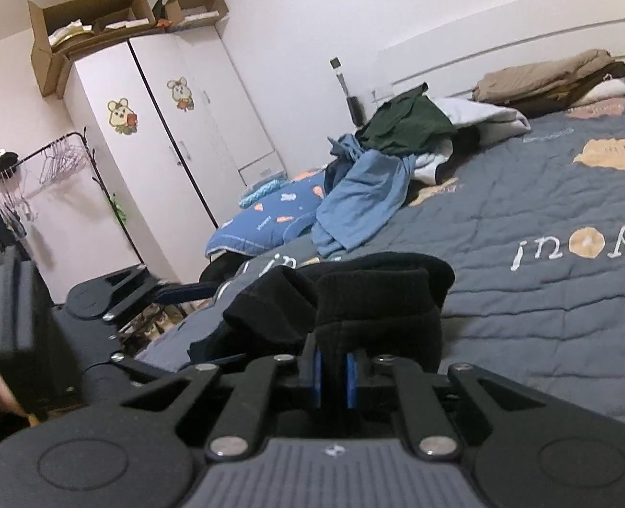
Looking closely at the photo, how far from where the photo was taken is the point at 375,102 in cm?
192.6

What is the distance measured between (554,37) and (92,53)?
247.2 cm

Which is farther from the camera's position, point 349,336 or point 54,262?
point 54,262

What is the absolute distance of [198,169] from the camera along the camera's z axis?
83.60 inches

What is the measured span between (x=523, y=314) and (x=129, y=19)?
2.68 meters

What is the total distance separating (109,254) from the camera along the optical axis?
2100mm

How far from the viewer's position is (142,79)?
1849 millimetres

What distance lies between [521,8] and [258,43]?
67.17 inches

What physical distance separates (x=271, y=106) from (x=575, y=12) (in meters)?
2.03

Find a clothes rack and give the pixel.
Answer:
(33, 154)

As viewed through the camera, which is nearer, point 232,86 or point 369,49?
point 369,49

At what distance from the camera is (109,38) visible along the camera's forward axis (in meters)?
1.64

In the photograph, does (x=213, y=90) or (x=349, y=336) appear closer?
(x=349, y=336)

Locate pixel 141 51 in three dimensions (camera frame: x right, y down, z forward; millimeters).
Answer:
(-1120, -1291, 1823)

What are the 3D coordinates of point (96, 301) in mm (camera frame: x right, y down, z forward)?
(-177, 38, 250)

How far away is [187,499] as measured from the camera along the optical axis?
42 mm

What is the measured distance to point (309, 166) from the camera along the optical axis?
2.51 meters

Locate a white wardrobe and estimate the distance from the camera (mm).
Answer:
(161, 127), 1952 mm

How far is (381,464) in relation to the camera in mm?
51
